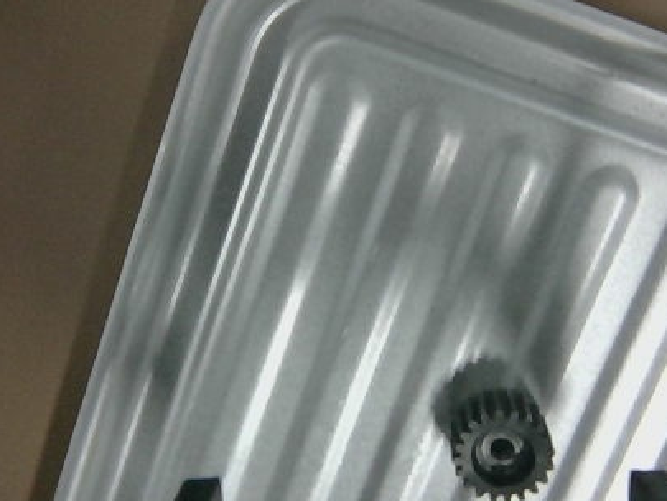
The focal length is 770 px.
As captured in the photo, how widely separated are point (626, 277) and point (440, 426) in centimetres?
5.2

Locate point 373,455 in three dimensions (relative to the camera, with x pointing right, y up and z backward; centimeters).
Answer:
(0.9, -4.6, -17.5)

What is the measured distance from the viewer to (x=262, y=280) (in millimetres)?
167

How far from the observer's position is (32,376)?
0.178 meters

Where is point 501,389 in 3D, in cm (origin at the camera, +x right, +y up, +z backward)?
(3.7, -3.1, -16.8)

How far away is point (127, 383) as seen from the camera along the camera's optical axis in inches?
6.71

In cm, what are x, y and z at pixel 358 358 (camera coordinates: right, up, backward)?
(0.5, -2.4, -17.0)

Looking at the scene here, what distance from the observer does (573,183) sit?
0.159 m

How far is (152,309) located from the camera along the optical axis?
167 mm

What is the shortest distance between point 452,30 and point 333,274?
57 mm

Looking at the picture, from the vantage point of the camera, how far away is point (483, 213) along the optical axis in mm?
161

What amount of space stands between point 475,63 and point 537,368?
6.7 cm

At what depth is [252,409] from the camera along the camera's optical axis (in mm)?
174

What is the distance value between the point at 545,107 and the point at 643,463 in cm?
8.3

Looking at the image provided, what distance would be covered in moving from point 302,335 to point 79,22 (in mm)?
81

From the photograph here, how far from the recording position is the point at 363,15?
0.500ft

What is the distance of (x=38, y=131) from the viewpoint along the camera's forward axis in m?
0.166

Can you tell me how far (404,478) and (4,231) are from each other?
0.105 meters
